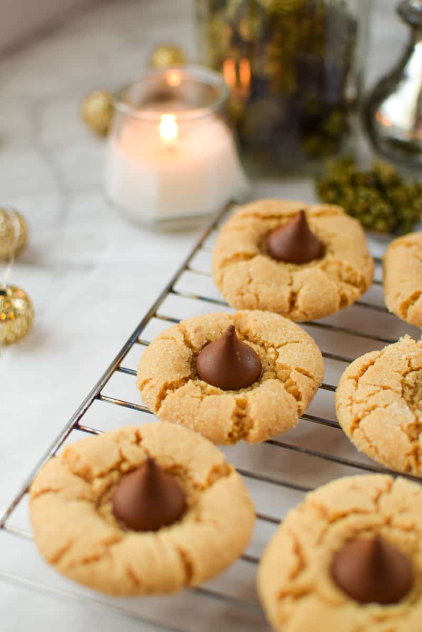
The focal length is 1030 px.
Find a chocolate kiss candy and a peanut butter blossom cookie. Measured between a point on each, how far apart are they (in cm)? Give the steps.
Chocolate kiss candy: pixel (373, 571), depth ≈ 29.7 cm
Peanut butter blossom cookie: pixel (140, 510), depth ≈ 31.7 cm
Gap in the image plane ≈ 7.0 cm
Depth gap = 31.7 - 29.7 = 2.0 cm
Distance = √(gap in the image plane² + depth gap²) = √(7.0² + 2.0²) = 7.3 cm
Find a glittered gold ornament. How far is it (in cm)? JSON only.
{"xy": [98, 111], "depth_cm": 52.7}
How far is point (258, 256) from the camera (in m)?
0.408
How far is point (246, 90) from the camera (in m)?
0.483
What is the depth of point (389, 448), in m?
0.340
